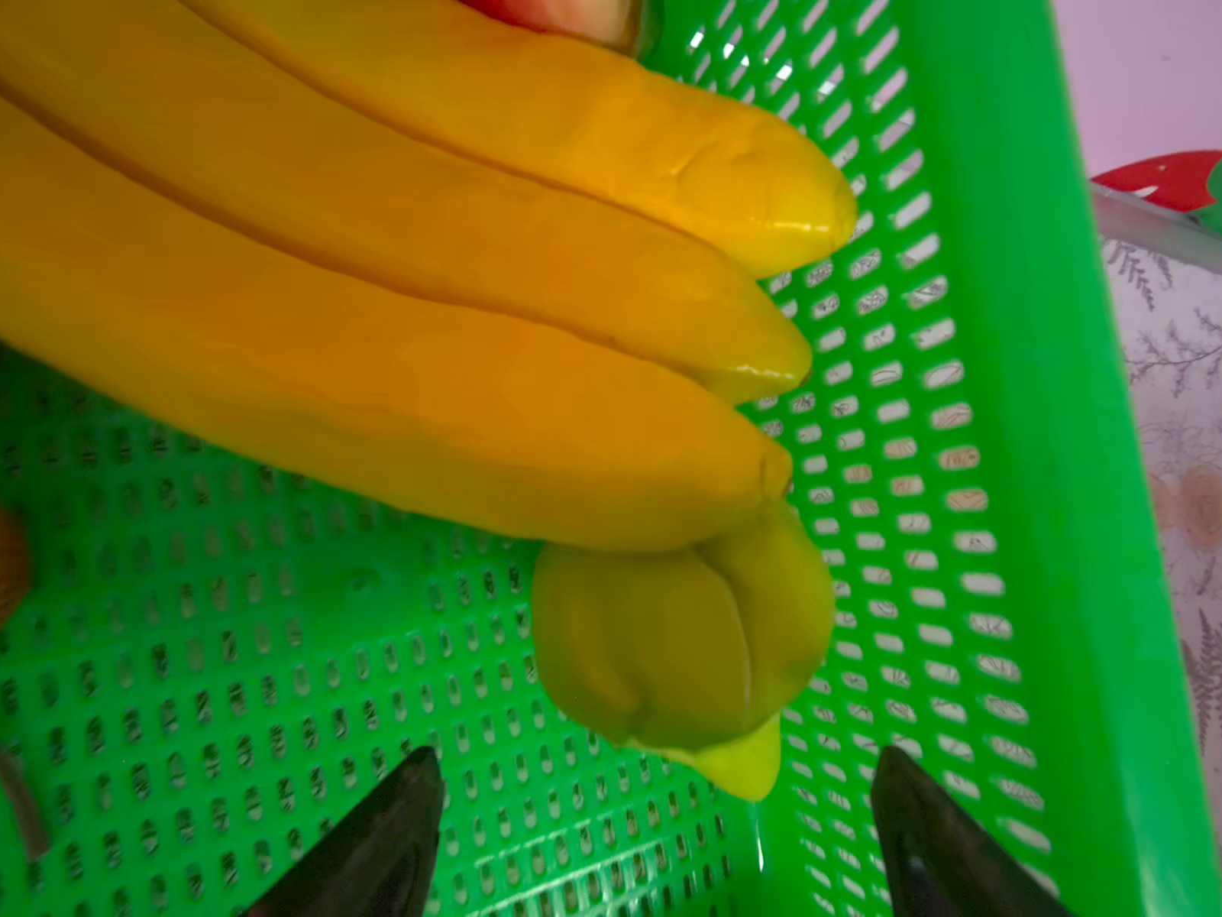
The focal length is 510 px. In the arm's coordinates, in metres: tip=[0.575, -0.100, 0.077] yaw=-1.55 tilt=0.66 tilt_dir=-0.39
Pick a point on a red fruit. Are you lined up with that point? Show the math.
Red fruit: at (1173, 173)
Spot straight below the gripper: (598, 698)
Gap right in the picture ≈ 0.280 m
Gap up in the picture ≈ 0.209 m
Picture right, in the arm's axes = (cos(yaw), sin(yaw)) = (cos(-1.55), sin(-1.55)) = (0.021, -1.000)
Picture up, in the arm's axes = (-sin(yaw), cos(yaw)) = (1.000, 0.021)
Move = gap right · picture right + gap up · picture up = 0.280 · (0.021, -1.000) + 0.209 · (1.000, 0.021) = (0.215, -0.276) m
New position = tip + move = (0.575, -0.100) + (0.215, -0.276) = (0.790, -0.376) m
Distance to move = √(0.215² + (-0.276)²) = 0.350 m
Lined up (within 0.02 m)? 0.350 ≥ 0.02, so no
